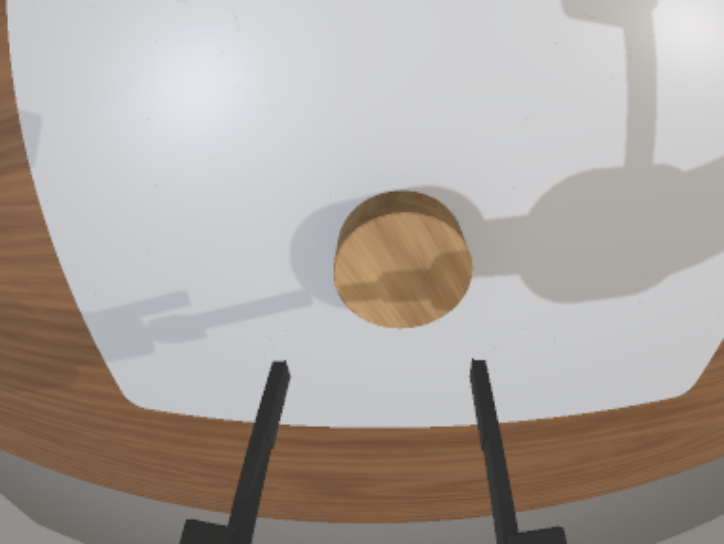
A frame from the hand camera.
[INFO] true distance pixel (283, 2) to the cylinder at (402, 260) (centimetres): 11.6
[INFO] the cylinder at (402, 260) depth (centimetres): 16.7
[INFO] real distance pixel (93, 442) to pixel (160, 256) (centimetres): 27.9
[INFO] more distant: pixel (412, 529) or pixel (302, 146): pixel (412, 529)
